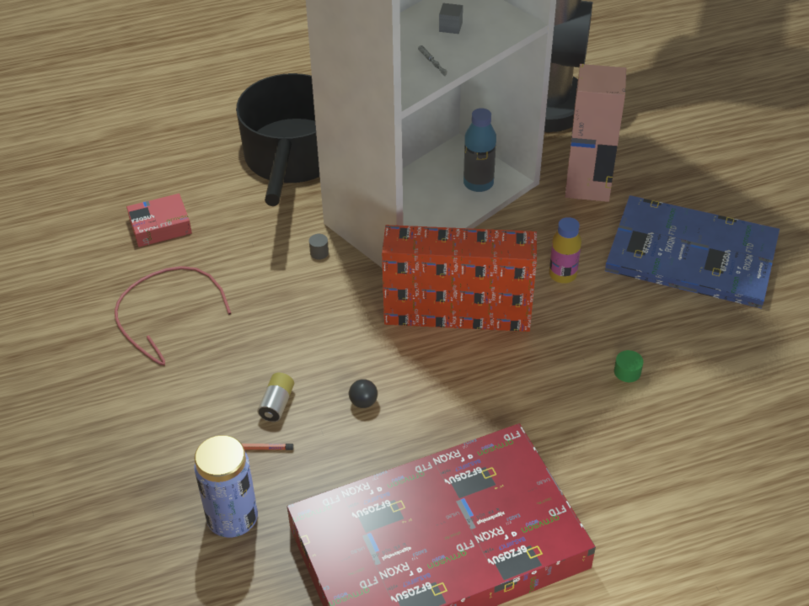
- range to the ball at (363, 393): 163 centimetres
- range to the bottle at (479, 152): 188 centimetres
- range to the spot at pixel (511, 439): 156 centimetres
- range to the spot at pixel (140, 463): 160 centimetres
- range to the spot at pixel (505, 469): 153 centimetres
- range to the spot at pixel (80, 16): 231 centimetres
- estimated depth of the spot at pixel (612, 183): 197 centimetres
